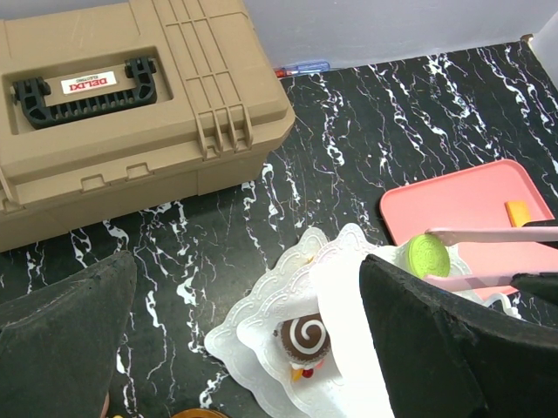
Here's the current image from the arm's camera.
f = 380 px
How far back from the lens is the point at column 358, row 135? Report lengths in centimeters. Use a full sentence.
In camera coordinates, the point at column 358, row 135 has a depth of 70.3 cm.
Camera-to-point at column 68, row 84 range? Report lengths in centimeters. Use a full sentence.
The camera sees the point at column 68, row 84 at a depth of 40.9 cm.
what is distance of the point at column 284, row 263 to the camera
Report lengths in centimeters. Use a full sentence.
In this image, the depth of the point at column 284, row 263 is roughly 57.1 cm.
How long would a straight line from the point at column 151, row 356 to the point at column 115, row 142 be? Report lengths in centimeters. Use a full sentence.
The direct distance between the point at column 151, row 356 and the point at column 115, row 142 works out to 30.0 cm.
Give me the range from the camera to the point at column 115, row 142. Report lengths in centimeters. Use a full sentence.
The camera is separated from the point at column 115, row 142 by 38.0 cm.
